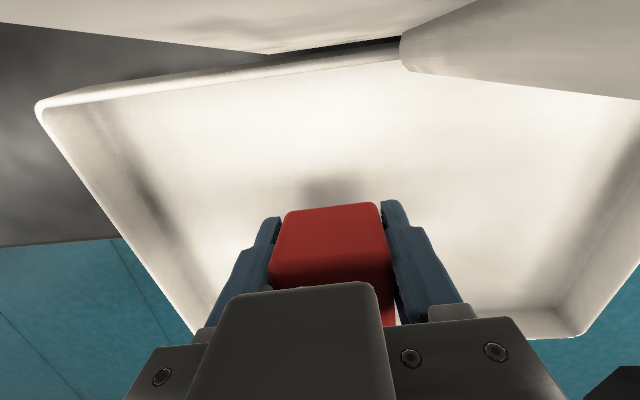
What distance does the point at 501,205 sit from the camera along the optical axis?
19.2 cm

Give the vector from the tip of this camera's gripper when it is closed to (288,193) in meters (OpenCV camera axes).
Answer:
(-0.030, -0.022, 0.034)

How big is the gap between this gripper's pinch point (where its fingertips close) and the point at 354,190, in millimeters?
42

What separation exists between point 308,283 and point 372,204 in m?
0.055

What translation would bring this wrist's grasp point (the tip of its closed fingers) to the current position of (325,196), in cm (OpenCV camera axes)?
(-0.4, -1.9, 3.4)

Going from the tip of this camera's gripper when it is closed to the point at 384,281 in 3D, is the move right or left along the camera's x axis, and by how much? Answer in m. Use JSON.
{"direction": "right", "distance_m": 0.018}

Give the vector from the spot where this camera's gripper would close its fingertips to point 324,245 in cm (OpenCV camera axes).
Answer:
(-0.6, 0.3, -4.2)

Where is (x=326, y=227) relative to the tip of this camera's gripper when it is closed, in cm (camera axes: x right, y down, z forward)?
(-0.4, -0.4, -2.9)

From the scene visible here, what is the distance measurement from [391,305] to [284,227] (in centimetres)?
6.1

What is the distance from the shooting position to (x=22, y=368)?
1980 mm

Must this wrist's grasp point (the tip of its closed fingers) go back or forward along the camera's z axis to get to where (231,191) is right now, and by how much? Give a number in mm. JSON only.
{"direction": "forward", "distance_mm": 34}

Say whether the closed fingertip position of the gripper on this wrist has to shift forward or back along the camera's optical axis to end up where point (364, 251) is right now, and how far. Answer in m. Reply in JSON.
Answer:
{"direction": "back", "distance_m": 0.050}

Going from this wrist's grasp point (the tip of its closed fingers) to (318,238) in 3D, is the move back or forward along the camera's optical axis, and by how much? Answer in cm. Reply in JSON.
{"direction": "back", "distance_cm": 3.6}

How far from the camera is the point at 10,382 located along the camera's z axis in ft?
6.810

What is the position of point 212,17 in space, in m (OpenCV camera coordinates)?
(-0.013, -0.023, 0.033)

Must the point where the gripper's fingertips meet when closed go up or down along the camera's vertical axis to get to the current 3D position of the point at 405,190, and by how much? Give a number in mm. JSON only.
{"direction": "up", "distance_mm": 23}

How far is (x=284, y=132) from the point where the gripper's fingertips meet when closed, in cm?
6.6

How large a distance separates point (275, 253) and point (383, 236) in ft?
0.156

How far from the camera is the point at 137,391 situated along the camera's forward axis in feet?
0.214

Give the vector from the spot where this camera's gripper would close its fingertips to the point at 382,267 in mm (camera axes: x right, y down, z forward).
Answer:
(17, 10, -52)
